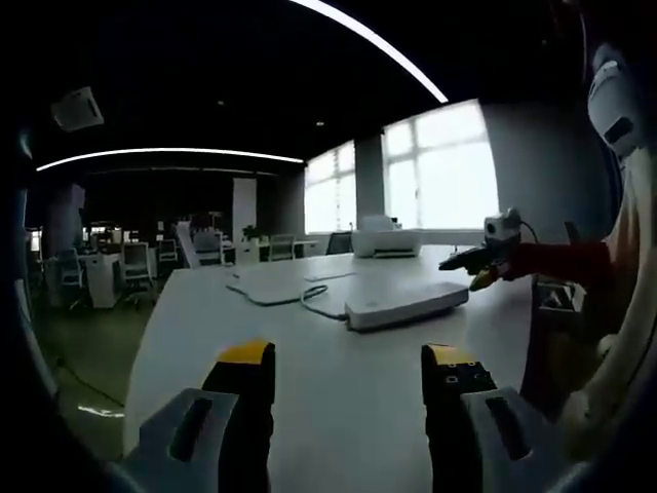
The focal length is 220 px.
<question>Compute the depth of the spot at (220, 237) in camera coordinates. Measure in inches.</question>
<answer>105.4in.</answer>
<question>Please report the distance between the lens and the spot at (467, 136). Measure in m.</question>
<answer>2.161m.</answer>
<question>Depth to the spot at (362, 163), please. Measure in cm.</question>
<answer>351.6cm.</answer>
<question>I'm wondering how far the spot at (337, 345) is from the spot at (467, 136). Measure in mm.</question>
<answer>2926mm.</answer>
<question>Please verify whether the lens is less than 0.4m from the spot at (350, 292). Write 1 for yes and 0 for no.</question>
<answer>0</answer>
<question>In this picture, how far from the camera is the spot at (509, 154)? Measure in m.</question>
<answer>1.785m.</answer>
